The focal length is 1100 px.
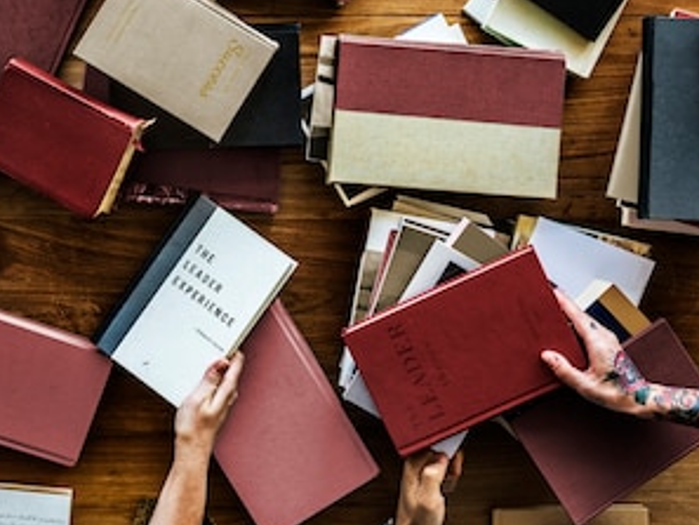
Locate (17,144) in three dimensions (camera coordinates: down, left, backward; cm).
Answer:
(-17, 48, -154)

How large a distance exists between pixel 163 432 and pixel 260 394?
0.17 m

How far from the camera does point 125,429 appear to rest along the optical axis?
1724mm

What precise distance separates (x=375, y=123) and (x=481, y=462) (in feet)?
1.89

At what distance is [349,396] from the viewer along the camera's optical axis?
5.55 feet

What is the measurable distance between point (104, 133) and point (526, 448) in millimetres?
780

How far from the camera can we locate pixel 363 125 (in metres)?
1.61

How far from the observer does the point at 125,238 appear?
1.69 metres

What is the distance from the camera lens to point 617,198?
172 centimetres

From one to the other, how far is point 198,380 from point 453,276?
41 cm

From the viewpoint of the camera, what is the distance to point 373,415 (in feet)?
5.76

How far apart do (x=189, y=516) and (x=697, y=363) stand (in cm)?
84

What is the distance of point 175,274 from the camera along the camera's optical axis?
1.64 meters

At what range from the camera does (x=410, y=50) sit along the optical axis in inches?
63.0

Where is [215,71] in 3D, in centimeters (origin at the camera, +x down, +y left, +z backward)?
(-27, 19, -154)

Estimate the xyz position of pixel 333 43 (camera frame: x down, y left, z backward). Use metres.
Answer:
(-0.33, 0.02, -1.63)

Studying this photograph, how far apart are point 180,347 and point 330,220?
31cm

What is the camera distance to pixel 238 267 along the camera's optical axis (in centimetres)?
165
